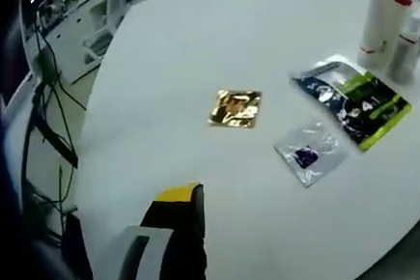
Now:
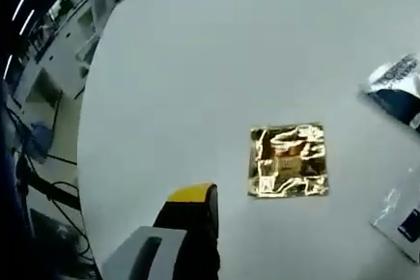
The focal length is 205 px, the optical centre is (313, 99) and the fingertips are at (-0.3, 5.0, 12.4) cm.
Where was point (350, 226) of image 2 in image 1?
[261, 147]
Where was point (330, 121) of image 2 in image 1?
[267, 91]
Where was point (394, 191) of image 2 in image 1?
[295, 133]
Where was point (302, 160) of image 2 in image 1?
[243, 109]
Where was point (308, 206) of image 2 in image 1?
[240, 132]
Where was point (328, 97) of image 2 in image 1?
[270, 79]
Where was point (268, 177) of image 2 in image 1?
[222, 114]
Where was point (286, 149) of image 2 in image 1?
[236, 101]
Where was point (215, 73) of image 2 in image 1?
[204, 60]
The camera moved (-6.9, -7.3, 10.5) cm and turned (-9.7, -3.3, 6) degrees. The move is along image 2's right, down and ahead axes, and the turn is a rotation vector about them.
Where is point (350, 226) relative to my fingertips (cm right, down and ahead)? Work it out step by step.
Match in image 1: (261, 147)
Lens distortion: too large to triangulate
Estimated depth: about 13.0 cm
Right of the camera: about 2.7 cm
Down from the camera: about 9.5 cm
From the fingertips = (right, down, depth) - fingertips = (2.7, 9.5, 13.0) - (-0.3, 5.0, 12.4) = (3.0, 4.5, 0.6) cm
Between the fingers? no
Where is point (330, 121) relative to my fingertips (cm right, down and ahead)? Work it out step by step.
Match in image 1: (267, 91)
Lens distortion: small
Without the rotation = (267, 91) rotated by (9.7, 3.3, -6) degrees = (276, 60)
Shift in y = 60 - 121 = -61 px
Pixels from centre = 60 - 99 = -39 px
Depth = (focal length * move down - pixels from centre * move ahead) / shift = (205 * (-7.3) - (-39) * 10.5) / (-61) = (-1496.5 - (-409.5)) / (-61) = -1087 / (-61) = 17.8 cm
Right of the camera = (x - centre x) * depth / focal length = (330 - 313) * 17.8 / 205 = 1.5 cm
Down from the camera = (y - centre y) * depth / focal length = (121 - 99) * 17.8 / 205 = 1.9 cm
From the fingertips = (right, down, depth) - fingertips = (1.5, 1.9, 17.8) - (-0.3, 5.0, 12.4) = (1.8, -3.1, 5.4) cm
Between the fingers? no
